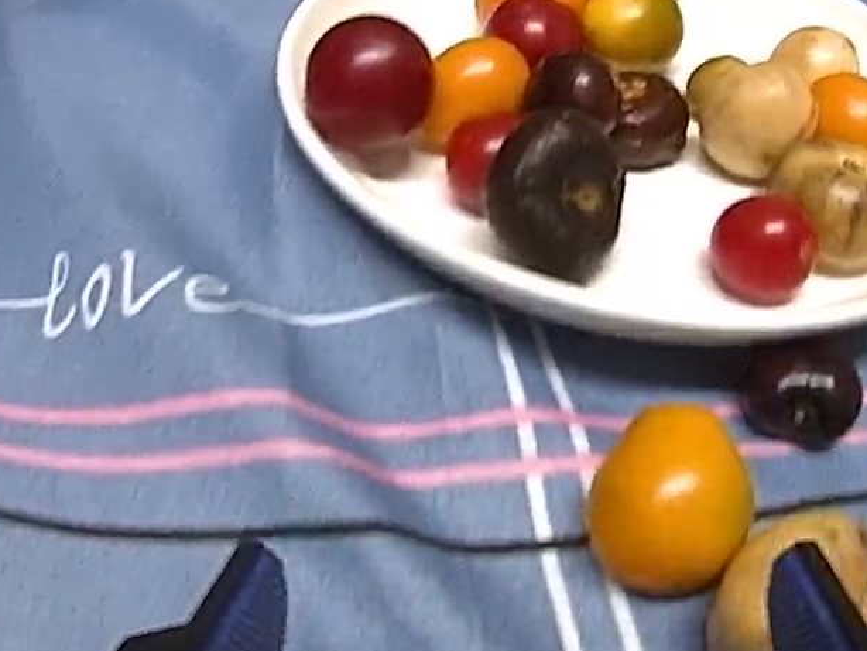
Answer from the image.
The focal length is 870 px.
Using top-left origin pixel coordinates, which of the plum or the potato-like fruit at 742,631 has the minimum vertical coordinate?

the plum

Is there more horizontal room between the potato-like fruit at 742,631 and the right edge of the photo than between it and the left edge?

no

